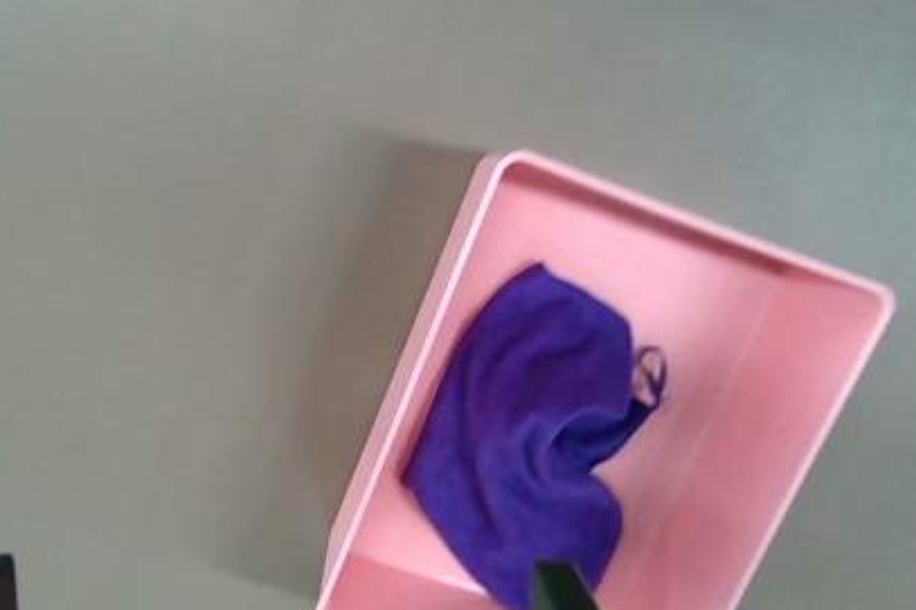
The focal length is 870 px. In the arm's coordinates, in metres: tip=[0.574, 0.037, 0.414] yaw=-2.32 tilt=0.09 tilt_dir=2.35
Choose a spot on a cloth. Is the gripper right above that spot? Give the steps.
Cloth: at (525, 419)
Spot straight below the gripper: (320, 225)
Gap right in the picture ≈ 0.132 m
Gap up in the picture ≈ -0.123 m
Picture right, in the arm's axes = (cos(yaw), sin(yaw)) = (cos(-2.32), sin(-2.32)) = (-0.681, -0.732)
Picture up, in the arm's axes = (-sin(yaw), cos(yaw)) = (0.732, -0.681)
Move = gap right × picture right + gap up × picture up = 0.132 × (-0.681, -0.732) + (-0.123) × (0.732, -0.681) = (-0.180, -0.013) m
New position = tip + move = (0.574, 0.037) + (-0.180, -0.013) = (0.394, 0.024) m
Length of the move = √((-0.180)² + (-0.013)²) = 0.180 m
Lined up (within 0.02 m)? 0.180 ≥ 0.02, so no
